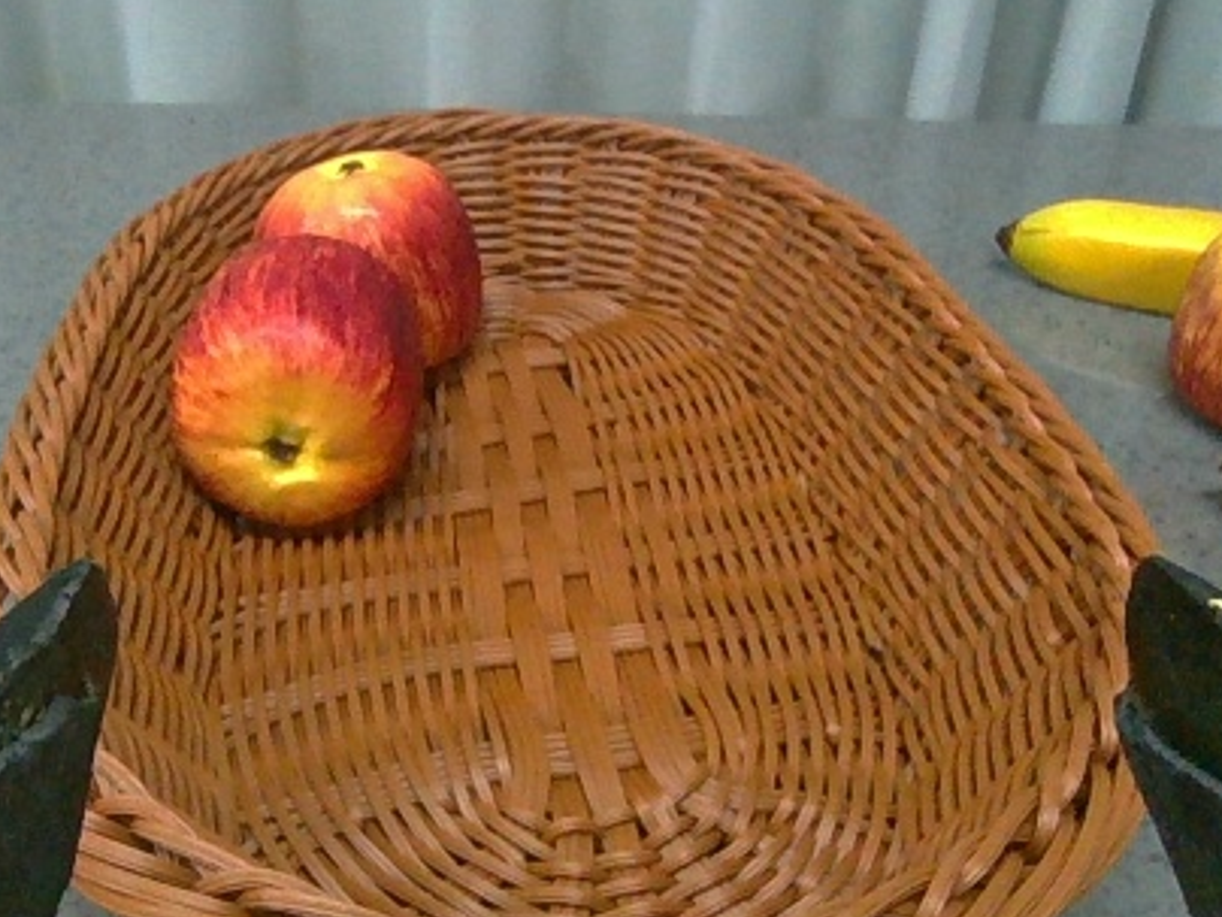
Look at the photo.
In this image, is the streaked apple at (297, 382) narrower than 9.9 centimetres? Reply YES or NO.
YES.
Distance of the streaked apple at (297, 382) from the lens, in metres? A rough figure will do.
0.29 metres.
